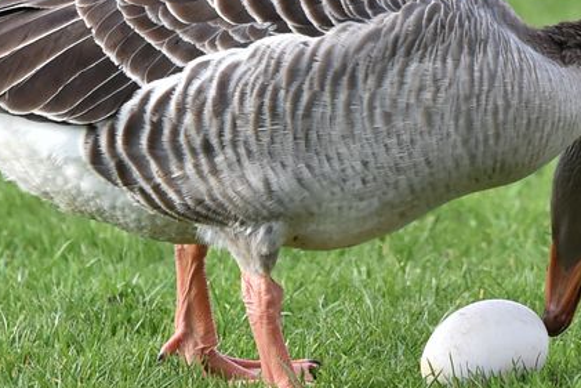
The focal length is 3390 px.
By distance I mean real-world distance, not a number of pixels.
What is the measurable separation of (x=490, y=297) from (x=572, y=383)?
229 cm

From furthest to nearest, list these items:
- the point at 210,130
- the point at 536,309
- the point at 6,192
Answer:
the point at 6,192 > the point at 536,309 > the point at 210,130

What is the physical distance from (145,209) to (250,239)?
16.3 inches

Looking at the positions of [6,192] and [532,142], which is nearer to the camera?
[532,142]

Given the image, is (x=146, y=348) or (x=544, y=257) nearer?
(x=146, y=348)

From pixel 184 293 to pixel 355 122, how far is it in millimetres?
1826

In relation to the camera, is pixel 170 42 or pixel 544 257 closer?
pixel 170 42

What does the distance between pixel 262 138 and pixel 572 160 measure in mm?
1943

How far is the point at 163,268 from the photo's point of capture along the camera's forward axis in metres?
15.5

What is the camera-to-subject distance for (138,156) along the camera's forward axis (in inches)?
481

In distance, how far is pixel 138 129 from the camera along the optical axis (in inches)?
480

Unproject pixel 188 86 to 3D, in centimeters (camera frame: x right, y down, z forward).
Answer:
(-36, -38, 1210)

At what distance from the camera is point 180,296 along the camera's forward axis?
536 inches

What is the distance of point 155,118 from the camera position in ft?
39.9

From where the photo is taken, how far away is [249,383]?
1261 cm

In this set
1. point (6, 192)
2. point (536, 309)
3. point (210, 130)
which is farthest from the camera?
point (6, 192)

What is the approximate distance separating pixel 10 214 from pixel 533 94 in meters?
4.77

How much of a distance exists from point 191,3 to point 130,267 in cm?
328

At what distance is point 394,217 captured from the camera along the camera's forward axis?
1257 centimetres

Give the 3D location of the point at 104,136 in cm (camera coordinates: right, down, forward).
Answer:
(-67, -21, 1229)

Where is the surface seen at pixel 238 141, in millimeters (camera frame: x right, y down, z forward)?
(-185, -185, 11997)

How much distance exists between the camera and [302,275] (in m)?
15.4

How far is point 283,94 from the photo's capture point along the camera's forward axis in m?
11.9
